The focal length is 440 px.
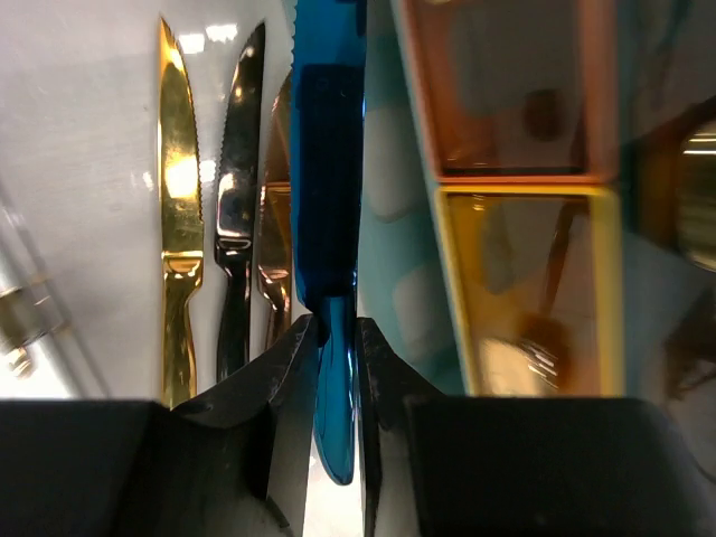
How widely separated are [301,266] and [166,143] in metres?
0.108

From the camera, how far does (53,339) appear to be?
18.2 centimetres

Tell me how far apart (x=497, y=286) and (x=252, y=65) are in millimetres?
158

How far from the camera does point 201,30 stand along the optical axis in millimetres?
196

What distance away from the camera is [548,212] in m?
0.161

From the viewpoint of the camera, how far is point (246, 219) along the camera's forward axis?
223mm

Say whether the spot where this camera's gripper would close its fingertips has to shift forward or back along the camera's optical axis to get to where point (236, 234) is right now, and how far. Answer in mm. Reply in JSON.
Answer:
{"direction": "forward", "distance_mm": 72}

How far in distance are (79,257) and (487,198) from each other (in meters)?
0.173

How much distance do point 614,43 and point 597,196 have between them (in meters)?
0.045

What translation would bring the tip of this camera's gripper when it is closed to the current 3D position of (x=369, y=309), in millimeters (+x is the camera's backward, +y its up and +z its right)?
(-133, -5, 16)

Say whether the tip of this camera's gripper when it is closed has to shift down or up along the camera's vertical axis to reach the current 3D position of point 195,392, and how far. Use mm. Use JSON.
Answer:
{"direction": "down", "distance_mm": 43}

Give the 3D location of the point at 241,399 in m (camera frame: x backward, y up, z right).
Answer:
(-0.077, -0.022, -0.020)

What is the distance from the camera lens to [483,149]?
0.172m

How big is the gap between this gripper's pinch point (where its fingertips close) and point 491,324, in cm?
9.4

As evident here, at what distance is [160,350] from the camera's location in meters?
0.209

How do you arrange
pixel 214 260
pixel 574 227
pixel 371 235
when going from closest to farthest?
pixel 574 227, pixel 214 260, pixel 371 235

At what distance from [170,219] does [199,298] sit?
0.041 metres

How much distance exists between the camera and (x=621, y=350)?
0.524ft

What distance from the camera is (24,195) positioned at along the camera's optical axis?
0.551 feet

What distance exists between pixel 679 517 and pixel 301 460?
0.089 metres

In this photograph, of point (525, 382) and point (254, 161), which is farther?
point (254, 161)

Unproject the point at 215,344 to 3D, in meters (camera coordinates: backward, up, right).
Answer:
(-0.225, -0.035, -0.071)

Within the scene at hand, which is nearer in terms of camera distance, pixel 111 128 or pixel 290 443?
pixel 290 443

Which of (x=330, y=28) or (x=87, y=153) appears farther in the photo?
(x=87, y=153)

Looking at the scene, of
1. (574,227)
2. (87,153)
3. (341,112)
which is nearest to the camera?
(341,112)

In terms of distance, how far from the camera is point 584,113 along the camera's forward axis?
0.135m

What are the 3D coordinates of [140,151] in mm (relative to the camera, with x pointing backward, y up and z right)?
(-190, 54, -93)
